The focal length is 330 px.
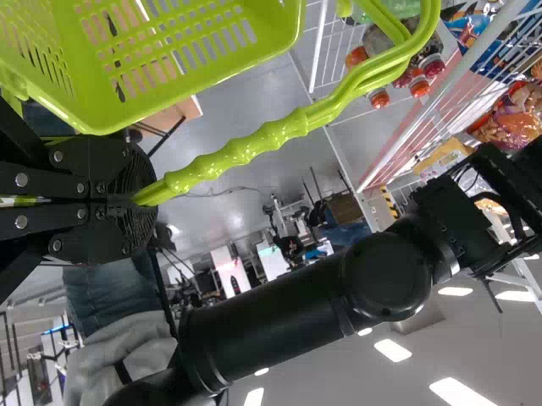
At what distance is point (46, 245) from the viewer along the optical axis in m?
0.14

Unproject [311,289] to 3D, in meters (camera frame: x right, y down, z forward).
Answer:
(0.035, 0.077, 0.285)

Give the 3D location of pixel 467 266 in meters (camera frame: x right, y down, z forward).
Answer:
(0.174, 0.059, 0.292)

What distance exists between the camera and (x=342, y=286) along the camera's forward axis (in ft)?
0.91

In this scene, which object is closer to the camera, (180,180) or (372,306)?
(180,180)

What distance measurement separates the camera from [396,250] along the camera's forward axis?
28.0cm

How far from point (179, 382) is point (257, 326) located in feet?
0.29

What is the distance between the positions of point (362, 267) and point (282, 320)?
80mm

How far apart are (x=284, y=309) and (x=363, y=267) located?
0.248 ft

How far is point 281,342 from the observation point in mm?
279

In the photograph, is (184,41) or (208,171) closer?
(208,171)

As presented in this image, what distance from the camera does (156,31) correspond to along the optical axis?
318 millimetres

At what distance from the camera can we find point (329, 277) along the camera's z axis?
0.29 meters

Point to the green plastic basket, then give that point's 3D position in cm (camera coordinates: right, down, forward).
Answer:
(182,38), at (-8.5, -15.6, 31.9)

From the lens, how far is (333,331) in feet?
0.92

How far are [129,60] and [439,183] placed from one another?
1.044 ft

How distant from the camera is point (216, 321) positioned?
0.29 meters
